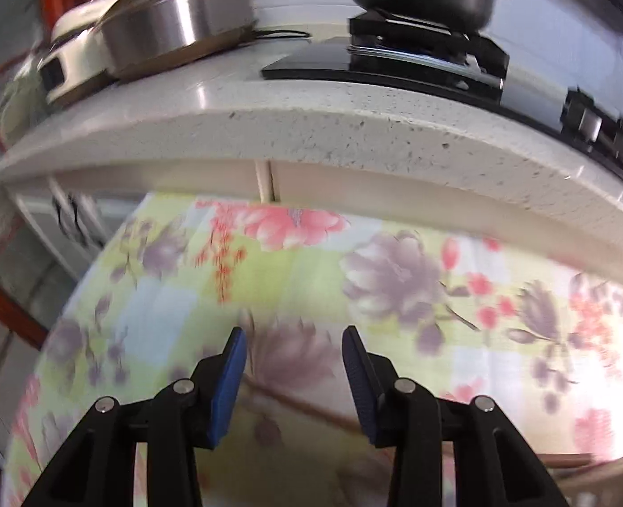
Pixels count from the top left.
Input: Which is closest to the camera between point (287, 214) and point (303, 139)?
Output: point (303, 139)
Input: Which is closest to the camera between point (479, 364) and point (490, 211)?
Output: point (479, 364)
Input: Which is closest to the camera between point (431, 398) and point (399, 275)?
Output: point (431, 398)
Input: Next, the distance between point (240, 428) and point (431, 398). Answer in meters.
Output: 0.102
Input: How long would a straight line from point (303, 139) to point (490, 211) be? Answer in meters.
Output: 0.150
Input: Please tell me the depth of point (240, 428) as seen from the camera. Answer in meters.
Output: 0.121
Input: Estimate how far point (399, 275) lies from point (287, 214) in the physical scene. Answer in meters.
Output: 0.102
